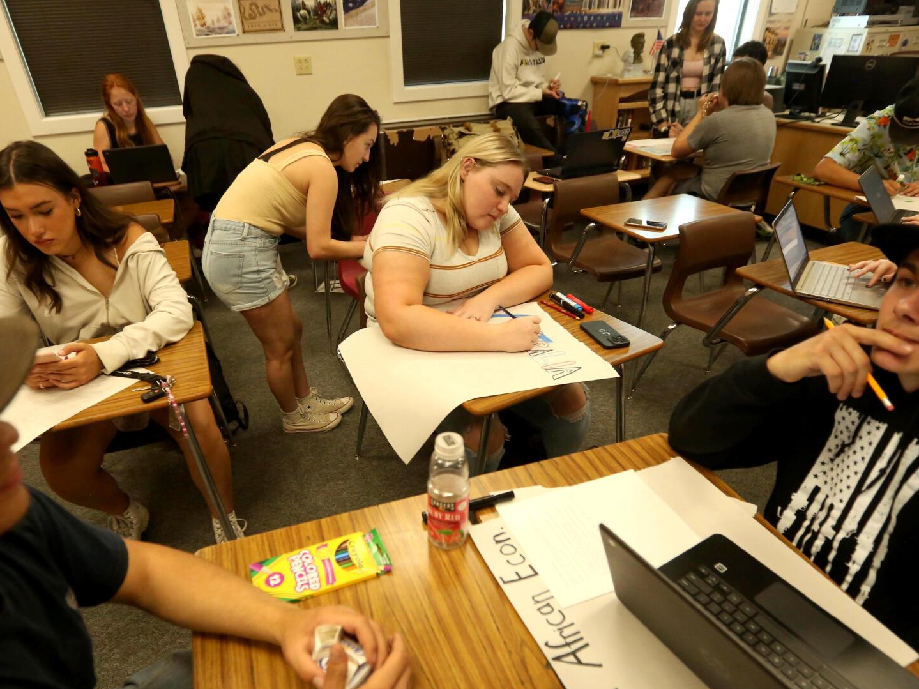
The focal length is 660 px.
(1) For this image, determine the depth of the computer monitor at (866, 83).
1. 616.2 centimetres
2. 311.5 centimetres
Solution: 2. 311.5 centimetres
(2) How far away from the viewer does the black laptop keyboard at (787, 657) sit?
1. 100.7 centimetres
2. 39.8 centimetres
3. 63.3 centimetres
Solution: 3. 63.3 centimetres
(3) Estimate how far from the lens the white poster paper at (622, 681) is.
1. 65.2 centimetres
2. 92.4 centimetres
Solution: 1. 65.2 centimetres
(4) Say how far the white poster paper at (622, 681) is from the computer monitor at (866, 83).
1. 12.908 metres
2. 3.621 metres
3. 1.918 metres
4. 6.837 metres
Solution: 2. 3.621 metres
